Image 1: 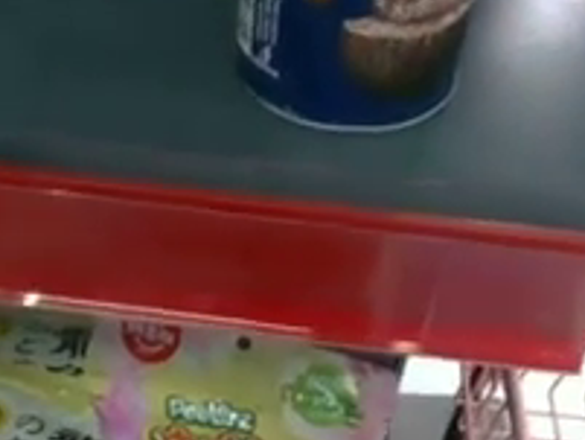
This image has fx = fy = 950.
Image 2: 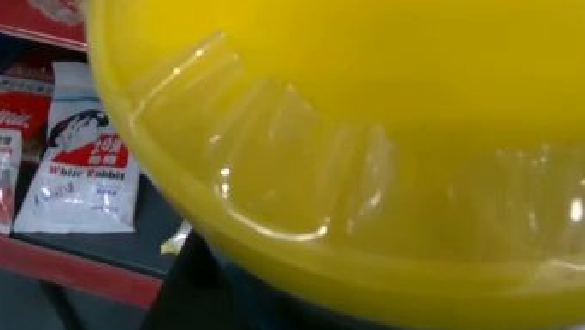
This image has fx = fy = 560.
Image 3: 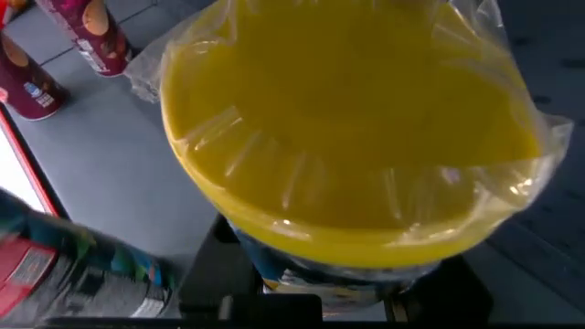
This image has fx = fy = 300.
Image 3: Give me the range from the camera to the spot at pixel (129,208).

Approx. 331 mm

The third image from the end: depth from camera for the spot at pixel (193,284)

Approx. 261 mm

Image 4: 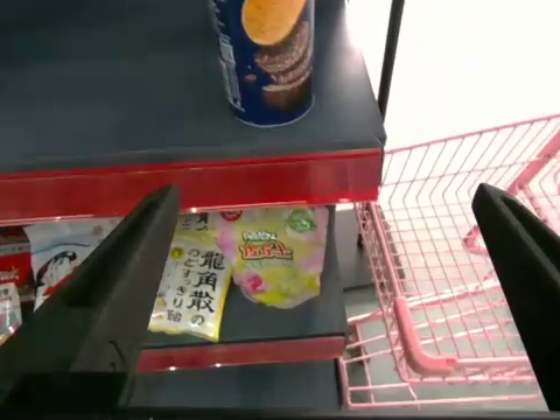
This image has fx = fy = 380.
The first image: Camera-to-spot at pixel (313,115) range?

Approx. 266 mm

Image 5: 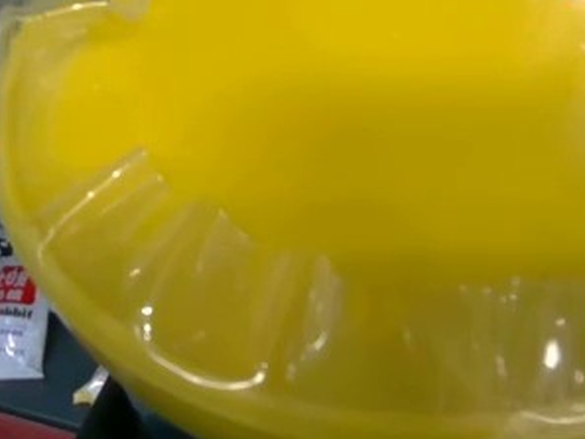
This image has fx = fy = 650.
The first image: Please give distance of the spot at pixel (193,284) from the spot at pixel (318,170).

Approx. 45 mm

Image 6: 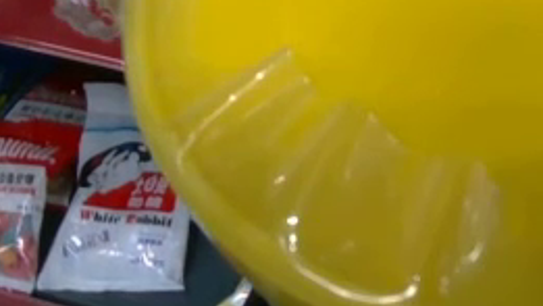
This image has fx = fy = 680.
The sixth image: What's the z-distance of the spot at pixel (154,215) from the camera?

Approx. 685 mm

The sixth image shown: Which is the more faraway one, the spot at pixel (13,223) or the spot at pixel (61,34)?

The spot at pixel (13,223)

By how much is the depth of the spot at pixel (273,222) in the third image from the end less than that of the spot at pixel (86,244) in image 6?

163 mm

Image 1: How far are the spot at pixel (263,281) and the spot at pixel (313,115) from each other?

Approx. 47 mm

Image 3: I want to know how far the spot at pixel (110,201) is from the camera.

Approx. 337 mm

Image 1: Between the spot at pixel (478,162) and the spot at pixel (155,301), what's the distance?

Approx. 95 mm

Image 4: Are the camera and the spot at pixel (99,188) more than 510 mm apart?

No

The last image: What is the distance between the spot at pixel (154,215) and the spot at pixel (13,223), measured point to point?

Approx. 138 mm

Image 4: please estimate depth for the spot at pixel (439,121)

Approx. 1804 mm

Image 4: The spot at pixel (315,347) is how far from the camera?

Approx. 618 mm

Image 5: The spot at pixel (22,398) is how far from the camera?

Approx. 606 mm

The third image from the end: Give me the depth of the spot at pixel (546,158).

Approx. 627 mm

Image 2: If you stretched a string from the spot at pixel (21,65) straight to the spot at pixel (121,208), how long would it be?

Approx. 265 mm

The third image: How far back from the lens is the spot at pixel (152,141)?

Approx. 379 mm

